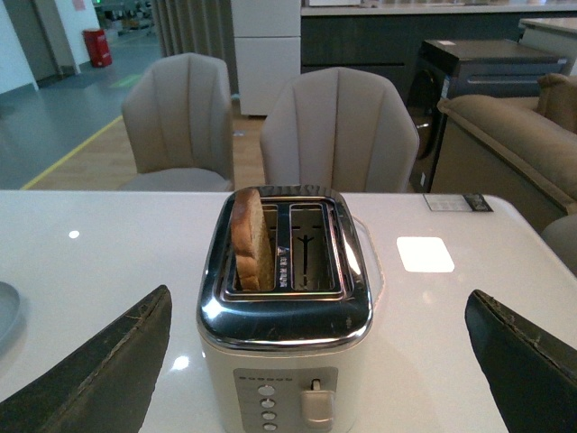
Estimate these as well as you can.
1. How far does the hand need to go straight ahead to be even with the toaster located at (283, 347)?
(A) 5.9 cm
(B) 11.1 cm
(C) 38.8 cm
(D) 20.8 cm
(B) 11.1 cm
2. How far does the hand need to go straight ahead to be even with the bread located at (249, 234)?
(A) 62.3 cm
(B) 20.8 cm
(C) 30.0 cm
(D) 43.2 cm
(B) 20.8 cm
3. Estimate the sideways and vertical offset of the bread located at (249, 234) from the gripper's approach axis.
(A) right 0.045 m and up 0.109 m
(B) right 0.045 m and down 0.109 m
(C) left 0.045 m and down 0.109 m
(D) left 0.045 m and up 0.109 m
(C) left 0.045 m and down 0.109 m
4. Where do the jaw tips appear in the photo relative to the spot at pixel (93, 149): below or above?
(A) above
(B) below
(B) below
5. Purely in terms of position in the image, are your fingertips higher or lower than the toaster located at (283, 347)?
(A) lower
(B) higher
(B) higher
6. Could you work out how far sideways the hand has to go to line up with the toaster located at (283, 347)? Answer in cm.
left 1.2 cm
